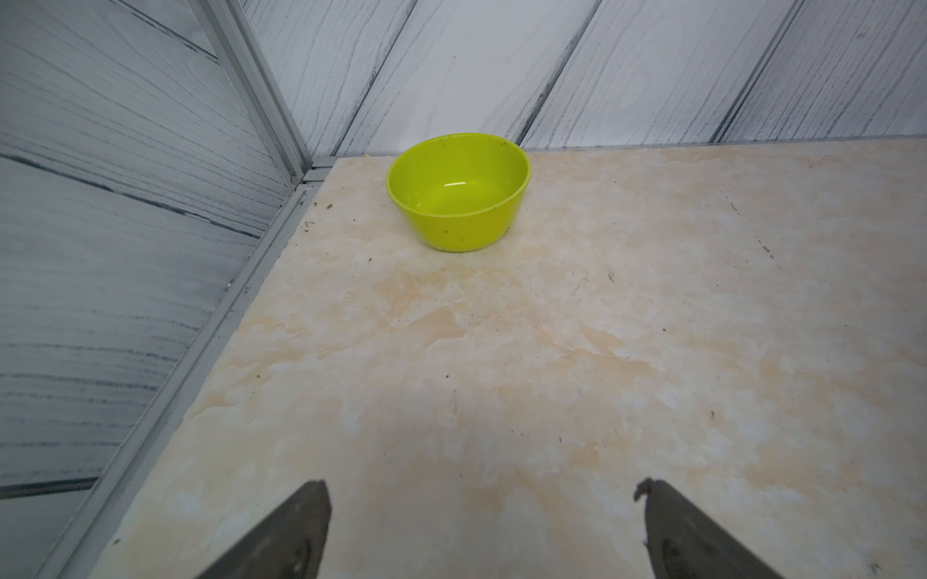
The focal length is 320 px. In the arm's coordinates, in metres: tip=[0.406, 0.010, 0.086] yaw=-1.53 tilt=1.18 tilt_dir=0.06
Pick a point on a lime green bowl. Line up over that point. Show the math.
Lime green bowl: pixel (458, 179)
Where the gripper would land: (484, 534)
Offset right in the picture ≈ -0.016 m
Offset up in the picture ≈ 0.267 m
Picture right, in the arm's axes = (cos(yaw), sin(yaw)) = (cos(-1.53), sin(-1.53)) = (0.041, -0.999)
Picture up, in the arm's axes = (-sin(yaw), cos(yaw)) = (0.999, 0.041)
Move = offset right × picture right + offset up × picture up = -0.016 × (0.041, -0.999) + 0.267 × (0.999, 0.041) = (0.266, 0.027) m
Target = tip + move = (0.406, 0.010) + (0.266, 0.027) = (0.672, 0.037) m
Distance to move = √(0.266² + 0.027²) = 0.267 m
Lined up already (within 0.02 m)? 0.267 ≥ 0.02, so no
